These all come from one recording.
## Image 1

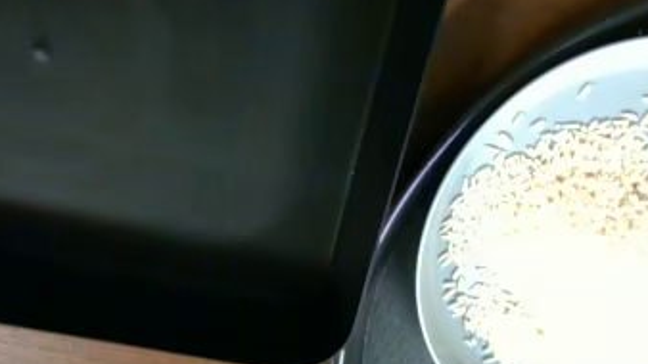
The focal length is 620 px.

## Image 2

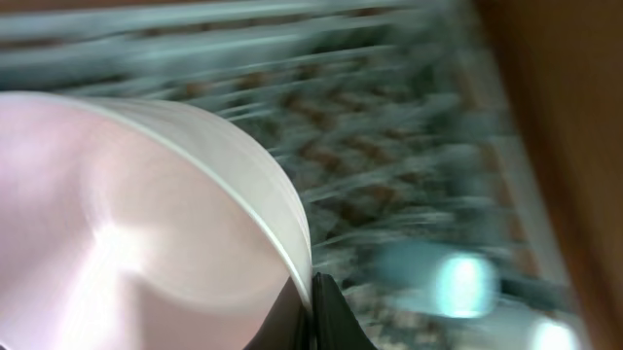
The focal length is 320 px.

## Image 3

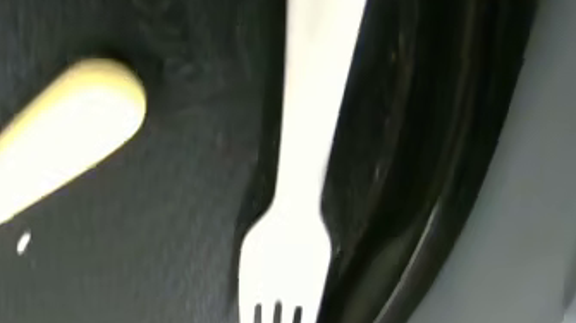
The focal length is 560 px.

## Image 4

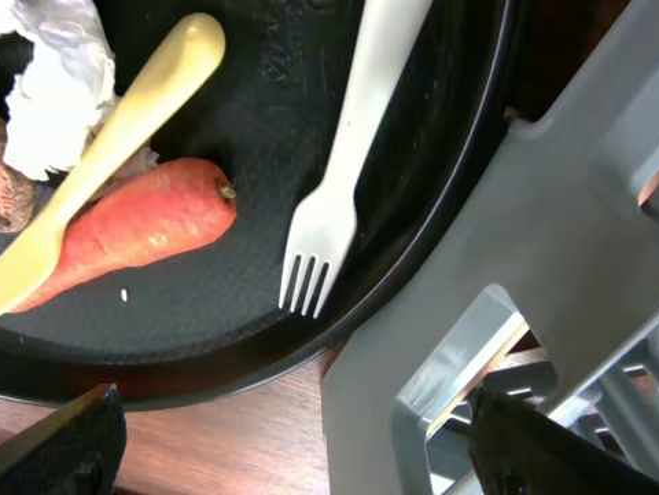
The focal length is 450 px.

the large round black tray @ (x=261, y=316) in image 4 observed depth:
211 mm
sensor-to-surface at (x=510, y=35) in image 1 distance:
243 mm
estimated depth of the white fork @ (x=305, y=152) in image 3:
149 mm
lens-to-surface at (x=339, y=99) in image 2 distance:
341 mm
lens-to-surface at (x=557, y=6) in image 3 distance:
136 mm
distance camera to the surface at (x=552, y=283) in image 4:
118 mm
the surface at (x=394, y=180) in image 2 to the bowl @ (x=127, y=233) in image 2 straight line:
279 mm
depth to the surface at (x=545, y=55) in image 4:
156 mm
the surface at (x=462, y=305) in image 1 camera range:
267 mm
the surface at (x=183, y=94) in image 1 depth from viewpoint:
246 mm
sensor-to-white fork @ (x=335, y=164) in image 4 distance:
165 mm
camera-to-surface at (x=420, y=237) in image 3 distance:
162 mm
